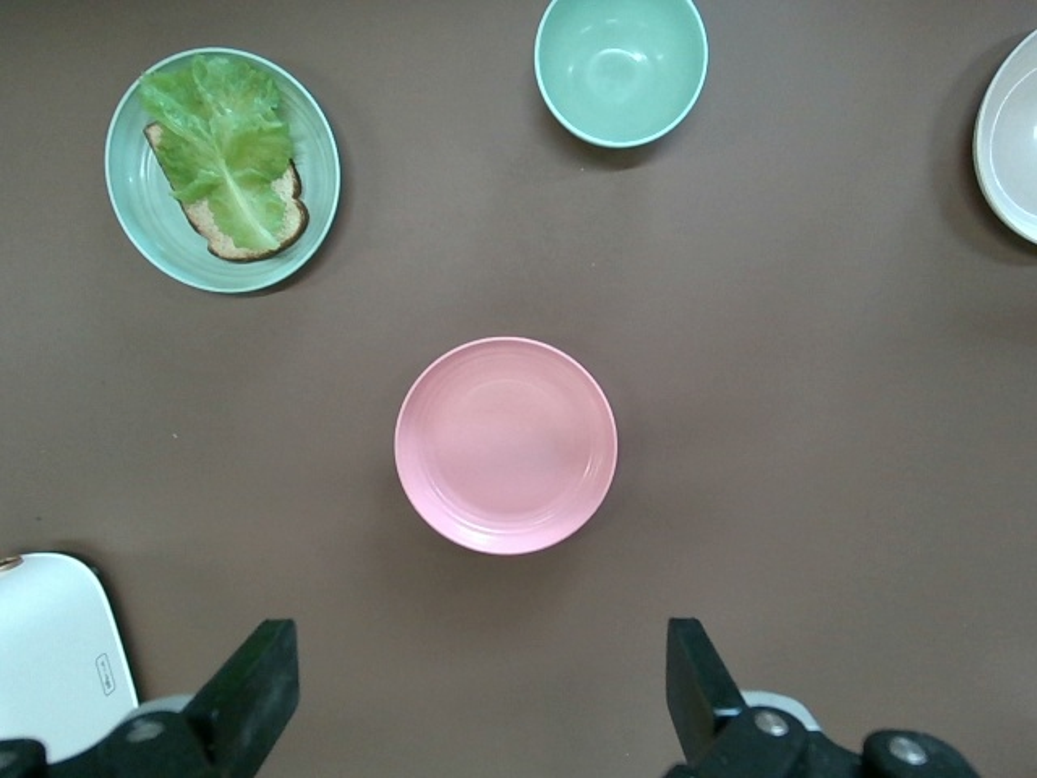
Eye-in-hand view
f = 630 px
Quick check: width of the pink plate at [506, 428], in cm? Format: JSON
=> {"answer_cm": 19.6}
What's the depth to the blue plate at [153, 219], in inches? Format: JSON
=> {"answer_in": 21.5}
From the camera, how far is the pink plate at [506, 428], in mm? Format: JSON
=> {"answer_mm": 577}
